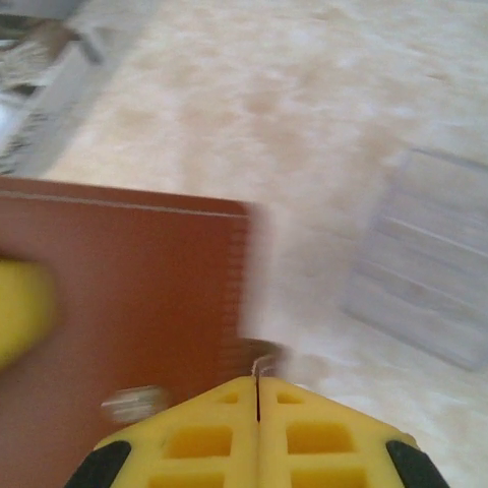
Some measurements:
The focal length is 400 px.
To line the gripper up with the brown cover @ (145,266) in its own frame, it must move 2.8 cm up.
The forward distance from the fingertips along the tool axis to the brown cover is 1.4 cm.
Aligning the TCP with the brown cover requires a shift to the left.
